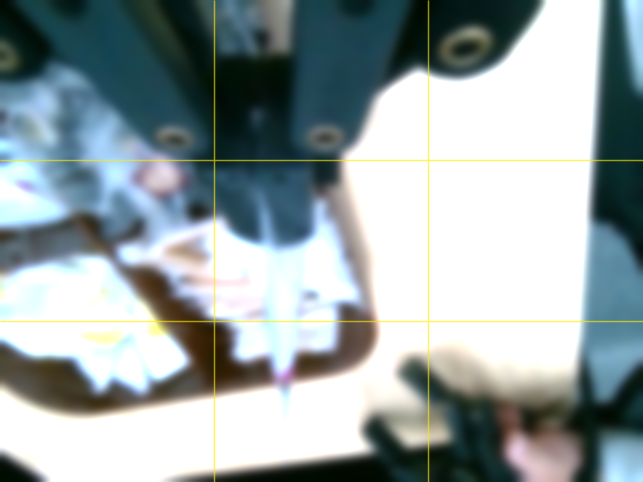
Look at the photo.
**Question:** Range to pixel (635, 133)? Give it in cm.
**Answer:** Around 28.8 cm

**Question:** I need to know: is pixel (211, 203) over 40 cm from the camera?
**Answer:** Nope

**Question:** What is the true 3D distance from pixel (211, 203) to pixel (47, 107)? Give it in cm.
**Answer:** Around 7.8 cm

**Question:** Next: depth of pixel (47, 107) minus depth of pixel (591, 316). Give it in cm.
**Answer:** Around -107.9 cm

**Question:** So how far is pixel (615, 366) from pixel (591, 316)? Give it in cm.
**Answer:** Around 28.6 cm

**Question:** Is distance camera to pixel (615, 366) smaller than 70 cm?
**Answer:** Nope

